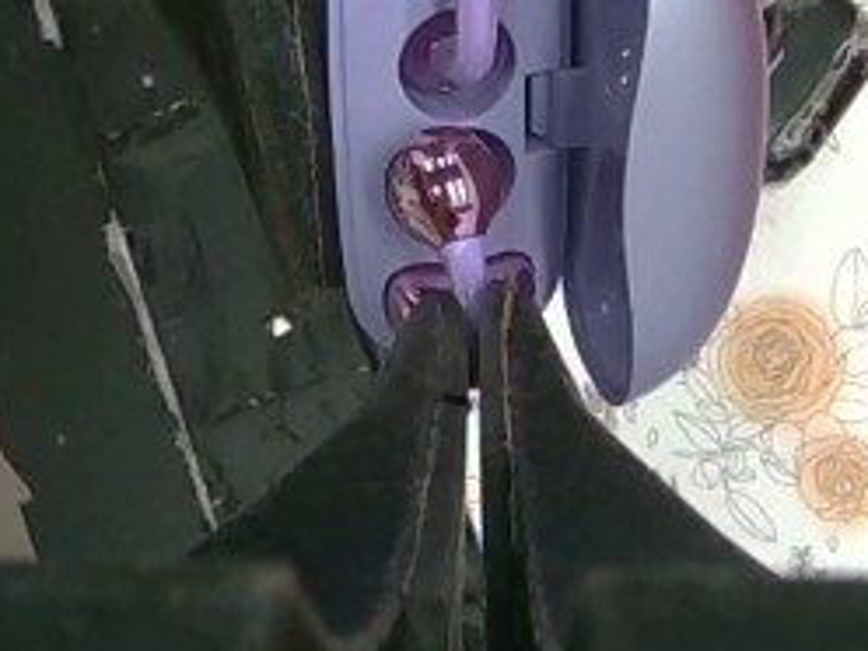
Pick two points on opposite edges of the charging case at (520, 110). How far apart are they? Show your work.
Real size ≈ 4.7 cm
Opposite edges: (330, 110), (764, 110)
Apparent size = 764 - 330 = 434 px
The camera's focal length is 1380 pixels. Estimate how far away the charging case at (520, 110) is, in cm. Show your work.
Depth = focal length · real size / apparent size = 1380 · 4.7 / 434 = 14.9 cm
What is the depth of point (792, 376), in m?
0.437
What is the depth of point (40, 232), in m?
0.438
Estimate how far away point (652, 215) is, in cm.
14.3
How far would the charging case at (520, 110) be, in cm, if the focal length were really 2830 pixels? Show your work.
Depth = focal length · real size / apparent size = 2830 · 4.7 / 434 = 30.6 cm
